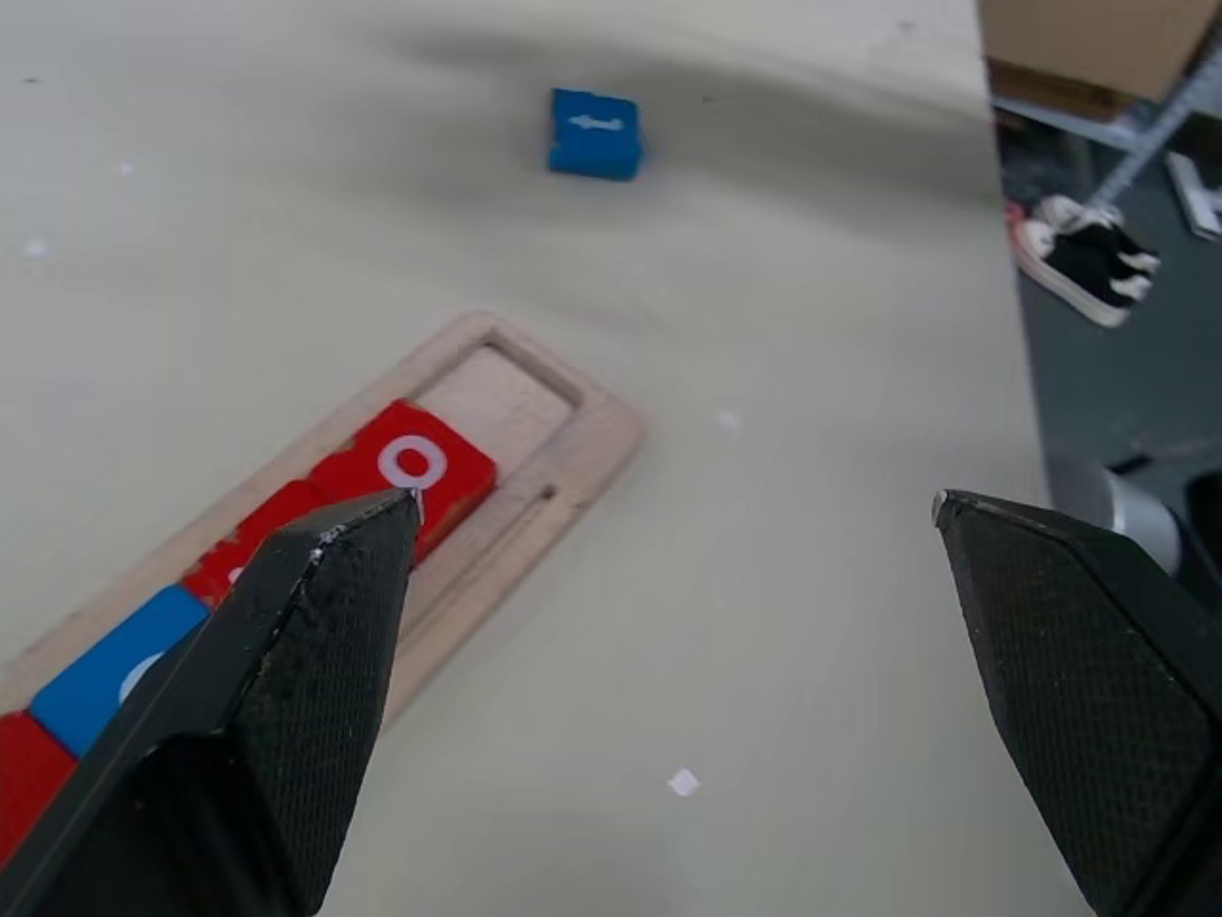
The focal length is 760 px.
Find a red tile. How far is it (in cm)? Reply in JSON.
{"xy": [405, 447], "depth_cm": 17.6}
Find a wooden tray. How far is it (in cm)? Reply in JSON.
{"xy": [558, 438], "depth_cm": 19.2}
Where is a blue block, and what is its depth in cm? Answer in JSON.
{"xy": [73, 707], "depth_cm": 13.5}
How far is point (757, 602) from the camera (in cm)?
18.0
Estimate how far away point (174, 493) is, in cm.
16.9
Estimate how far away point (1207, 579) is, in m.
0.321
